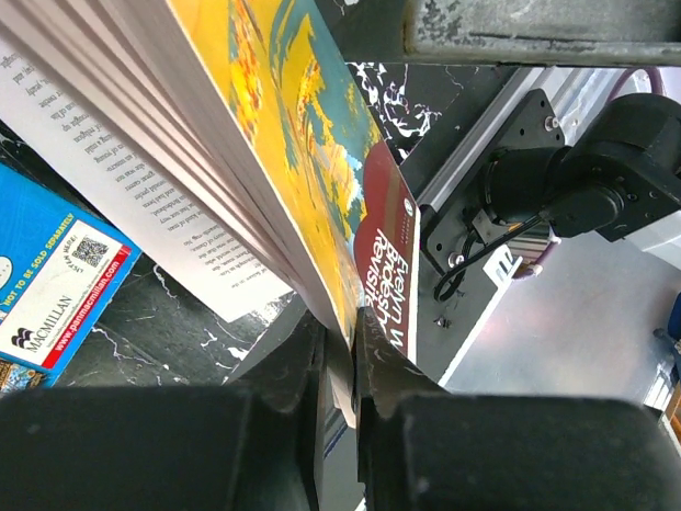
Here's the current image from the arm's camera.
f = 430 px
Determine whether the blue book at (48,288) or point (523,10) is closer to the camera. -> point (523,10)
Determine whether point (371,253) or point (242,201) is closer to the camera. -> point (242,201)
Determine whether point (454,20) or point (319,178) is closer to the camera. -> point (454,20)
